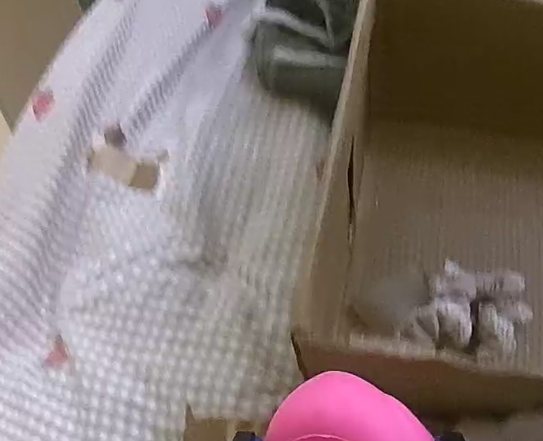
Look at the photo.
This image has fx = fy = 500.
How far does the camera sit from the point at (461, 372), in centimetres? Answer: 13.0
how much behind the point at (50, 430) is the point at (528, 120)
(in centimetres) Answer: 5.7
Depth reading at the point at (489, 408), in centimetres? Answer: 16.3
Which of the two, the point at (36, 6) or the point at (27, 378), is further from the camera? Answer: point at (36, 6)
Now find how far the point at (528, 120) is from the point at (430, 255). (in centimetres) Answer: 10.8
